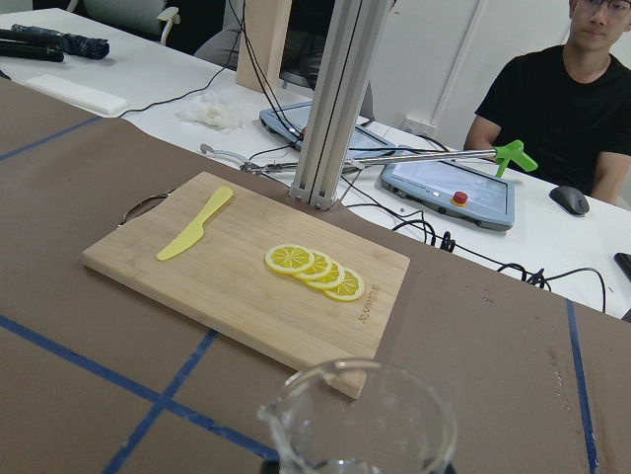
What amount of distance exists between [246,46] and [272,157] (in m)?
0.42

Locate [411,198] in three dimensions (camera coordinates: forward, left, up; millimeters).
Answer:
(1001, -208, 80)

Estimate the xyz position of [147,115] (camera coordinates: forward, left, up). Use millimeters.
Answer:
(1050, 390, 277)

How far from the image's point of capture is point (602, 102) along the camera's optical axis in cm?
137.7

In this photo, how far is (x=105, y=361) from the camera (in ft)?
1.37

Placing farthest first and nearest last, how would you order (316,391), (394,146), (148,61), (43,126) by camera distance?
(148,61), (394,146), (43,126), (316,391)

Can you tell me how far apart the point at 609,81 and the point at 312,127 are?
120.5cm

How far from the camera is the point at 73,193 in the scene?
0.60 metres

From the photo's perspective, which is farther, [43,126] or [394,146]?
[394,146]

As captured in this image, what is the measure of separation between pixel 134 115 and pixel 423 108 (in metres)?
1.80

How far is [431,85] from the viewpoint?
240.6 cm

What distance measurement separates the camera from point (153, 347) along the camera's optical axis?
1.449ft

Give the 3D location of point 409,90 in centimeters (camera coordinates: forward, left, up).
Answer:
(246.2, -50.1, 78.3)

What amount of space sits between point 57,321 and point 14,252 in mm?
118

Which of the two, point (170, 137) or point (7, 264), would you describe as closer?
point (7, 264)

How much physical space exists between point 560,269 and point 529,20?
1687 millimetres

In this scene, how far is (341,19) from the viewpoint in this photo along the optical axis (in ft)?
1.78

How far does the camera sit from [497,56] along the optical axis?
7.338ft

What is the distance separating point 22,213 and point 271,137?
636 mm

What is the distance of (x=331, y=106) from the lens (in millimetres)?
603

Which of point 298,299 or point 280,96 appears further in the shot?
point 280,96

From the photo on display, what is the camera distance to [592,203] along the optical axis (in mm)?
1205

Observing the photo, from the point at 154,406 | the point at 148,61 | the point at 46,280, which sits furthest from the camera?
the point at 148,61
